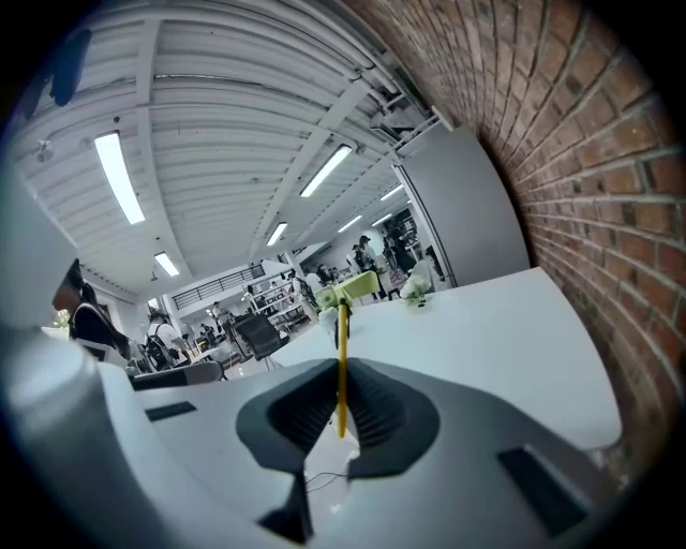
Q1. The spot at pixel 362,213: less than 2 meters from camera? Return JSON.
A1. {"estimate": false}

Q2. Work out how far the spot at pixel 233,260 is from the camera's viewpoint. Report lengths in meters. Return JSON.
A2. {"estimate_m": 3.830}

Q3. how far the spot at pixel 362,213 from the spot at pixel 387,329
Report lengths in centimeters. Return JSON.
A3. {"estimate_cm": 402.1}

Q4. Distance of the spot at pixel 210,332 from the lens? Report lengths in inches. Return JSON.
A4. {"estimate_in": 140.4}

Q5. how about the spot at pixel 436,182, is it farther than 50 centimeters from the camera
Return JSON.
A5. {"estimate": true}

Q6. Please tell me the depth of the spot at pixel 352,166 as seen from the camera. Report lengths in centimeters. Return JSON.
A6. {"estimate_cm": 292.8}

